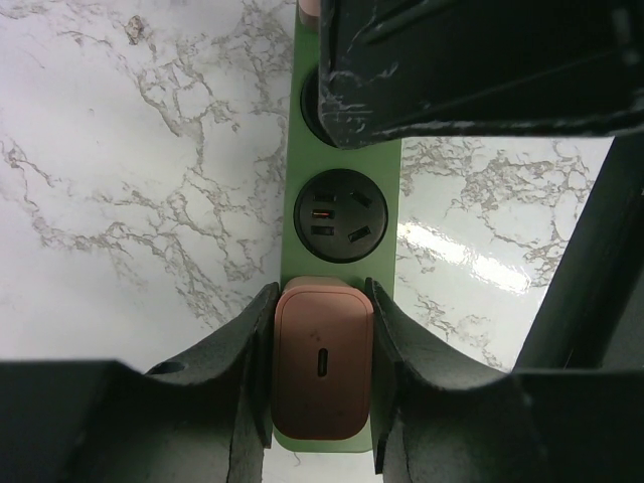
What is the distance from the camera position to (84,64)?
0.179m

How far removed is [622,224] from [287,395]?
0.618 feet

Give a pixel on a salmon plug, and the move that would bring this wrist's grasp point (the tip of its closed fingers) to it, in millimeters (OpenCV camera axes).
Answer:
(323, 367), offset (1, 16, -41)

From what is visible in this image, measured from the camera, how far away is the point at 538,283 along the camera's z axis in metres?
0.189

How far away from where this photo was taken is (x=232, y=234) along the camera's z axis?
7.14 inches

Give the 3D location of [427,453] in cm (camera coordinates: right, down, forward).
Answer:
(1.6, 3.4, 6.3)

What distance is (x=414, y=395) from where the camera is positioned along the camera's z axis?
6.5cm

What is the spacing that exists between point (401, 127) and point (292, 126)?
2.97 inches

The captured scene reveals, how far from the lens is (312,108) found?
0.506 ft

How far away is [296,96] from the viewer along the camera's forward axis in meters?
0.154

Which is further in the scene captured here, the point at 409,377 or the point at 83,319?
the point at 83,319

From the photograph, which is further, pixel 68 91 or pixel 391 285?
pixel 68 91

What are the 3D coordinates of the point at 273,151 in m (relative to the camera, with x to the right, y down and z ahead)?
(-0.025, -0.042, 0.183)

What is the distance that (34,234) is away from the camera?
0.580ft

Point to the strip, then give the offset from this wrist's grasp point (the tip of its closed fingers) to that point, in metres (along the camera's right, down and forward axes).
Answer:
(339,271), offset (0.006, -0.008, 0.005)

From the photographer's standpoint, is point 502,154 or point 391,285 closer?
point 391,285

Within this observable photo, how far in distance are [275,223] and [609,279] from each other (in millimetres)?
167

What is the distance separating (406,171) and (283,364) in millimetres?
114

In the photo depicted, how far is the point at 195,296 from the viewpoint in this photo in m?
0.180
